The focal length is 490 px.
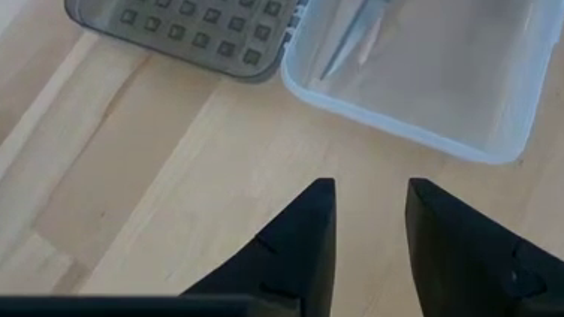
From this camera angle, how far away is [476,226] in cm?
7.9

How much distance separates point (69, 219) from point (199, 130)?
3.56 inches

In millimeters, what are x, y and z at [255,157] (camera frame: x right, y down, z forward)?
(-15, -1, 287)

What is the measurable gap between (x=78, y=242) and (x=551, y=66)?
0.972 feet

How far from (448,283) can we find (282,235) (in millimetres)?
28

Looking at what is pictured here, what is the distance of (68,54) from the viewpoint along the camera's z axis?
0.314 meters

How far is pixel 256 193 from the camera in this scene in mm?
284

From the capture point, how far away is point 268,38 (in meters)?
0.295

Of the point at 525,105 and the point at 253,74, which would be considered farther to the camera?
the point at 253,74

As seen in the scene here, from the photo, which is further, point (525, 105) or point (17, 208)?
point (17, 208)

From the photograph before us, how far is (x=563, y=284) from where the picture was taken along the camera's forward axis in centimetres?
6.0

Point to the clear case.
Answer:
[522,88]

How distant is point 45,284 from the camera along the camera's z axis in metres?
0.290

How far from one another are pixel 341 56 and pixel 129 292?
0.183 metres

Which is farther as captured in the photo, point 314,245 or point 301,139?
point 301,139

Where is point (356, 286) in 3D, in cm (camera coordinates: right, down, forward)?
(4.1, 7.0, 26.7)

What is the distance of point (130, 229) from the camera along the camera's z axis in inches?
11.40

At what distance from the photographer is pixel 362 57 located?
289 mm
